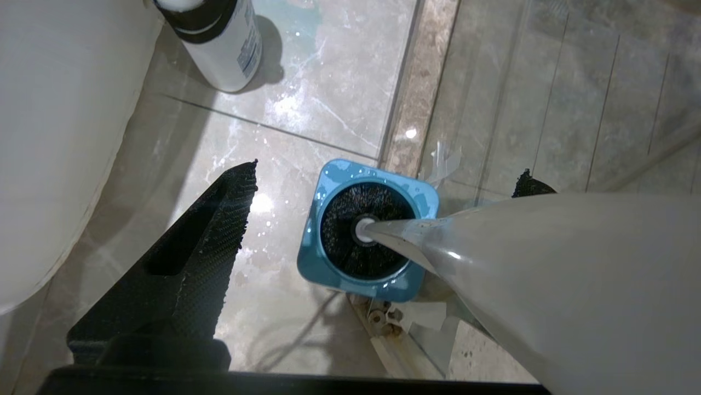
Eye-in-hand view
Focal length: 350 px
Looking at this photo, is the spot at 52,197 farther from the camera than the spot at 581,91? no
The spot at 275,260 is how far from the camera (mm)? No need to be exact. 444 mm
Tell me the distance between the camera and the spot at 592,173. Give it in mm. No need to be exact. 487 mm
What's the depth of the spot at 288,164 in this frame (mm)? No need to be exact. 452 mm
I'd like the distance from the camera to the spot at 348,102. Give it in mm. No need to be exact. 469 mm
